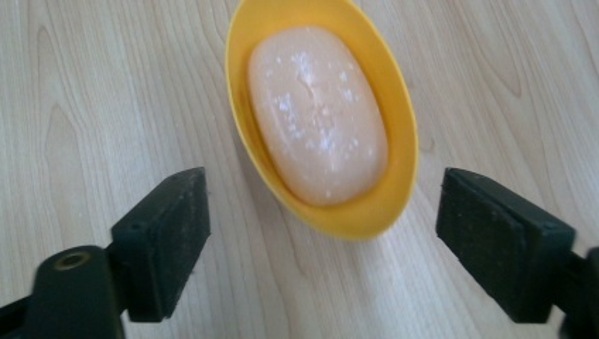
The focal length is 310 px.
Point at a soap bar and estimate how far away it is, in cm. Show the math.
Location: (317, 115)
Opposite edges: (283, 32), (352, 197)
Span in pixels = sqrt((352 - 283)**2 + (197 - 32)**2) = 179 px
Actual span ~ 8.6 cm
Distance from the camera = focal length * actual span / span in pixels = 310 * 8.6 / 179 = 14.9 cm
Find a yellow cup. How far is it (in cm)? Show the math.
Location: (356, 219)
Opposite edges: (240, 136), (407, 91)
Span in pixels = sqrt((407 - 240)**2 + (136 - 91)**2) = 173 px
Actual span ~ 7.7 cm
Distance from the camera = focal length * actual span / span in pixels = 310 * 7.7 / 173 = 13.8 cm
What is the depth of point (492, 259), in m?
0.074
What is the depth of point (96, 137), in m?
0.199
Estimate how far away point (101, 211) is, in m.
0.191
